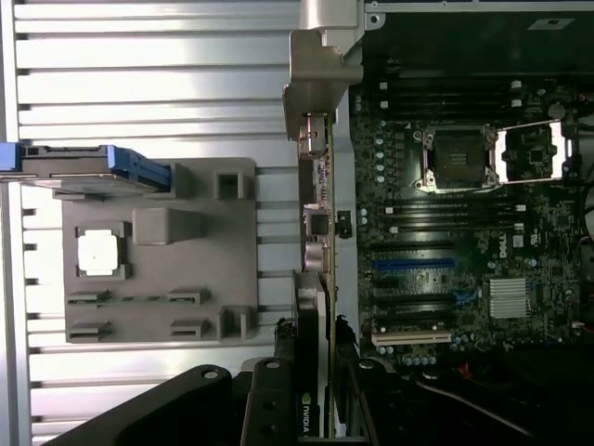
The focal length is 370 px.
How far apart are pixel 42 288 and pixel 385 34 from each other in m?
0.449

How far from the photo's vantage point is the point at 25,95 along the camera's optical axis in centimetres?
41.6

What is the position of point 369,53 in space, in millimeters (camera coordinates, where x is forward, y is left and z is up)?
(340, -69, 163)

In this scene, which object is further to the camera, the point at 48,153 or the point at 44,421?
the point at 44,421

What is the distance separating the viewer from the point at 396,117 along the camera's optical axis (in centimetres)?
40.5

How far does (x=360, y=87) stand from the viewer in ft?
1.325

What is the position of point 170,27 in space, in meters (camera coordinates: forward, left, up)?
(0.418, 0.146, 0.231)

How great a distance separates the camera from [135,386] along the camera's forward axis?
0.421 m

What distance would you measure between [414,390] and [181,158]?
38.0 centimetres

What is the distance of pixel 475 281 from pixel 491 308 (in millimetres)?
34

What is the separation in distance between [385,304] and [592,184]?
0.264 meters

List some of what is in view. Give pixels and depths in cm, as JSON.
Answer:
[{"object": "motherboard", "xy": [445, 231], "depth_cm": 41.0}, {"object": "gpu", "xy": [320, 231], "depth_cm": 14.9}]

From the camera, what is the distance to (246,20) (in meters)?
0.420

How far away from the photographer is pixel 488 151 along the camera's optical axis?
0.406 meters

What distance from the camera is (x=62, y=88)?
16.42 inches

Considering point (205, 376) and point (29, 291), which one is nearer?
point (205, 376)

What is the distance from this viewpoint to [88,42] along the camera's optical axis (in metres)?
0.417

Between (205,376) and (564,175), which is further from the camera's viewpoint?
(564,175)
